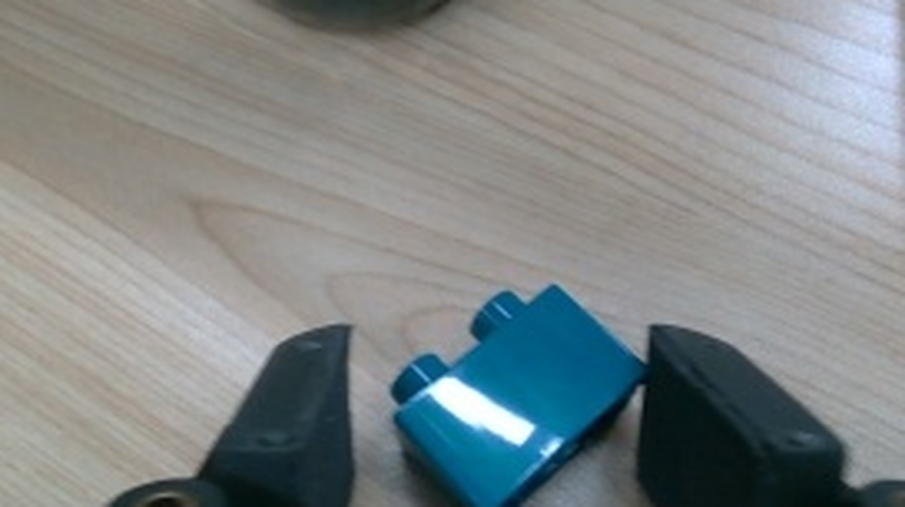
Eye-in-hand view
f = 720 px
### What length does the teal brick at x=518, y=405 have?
1.2in.

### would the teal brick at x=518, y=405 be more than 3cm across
No.

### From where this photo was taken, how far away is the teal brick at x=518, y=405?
3.6in.

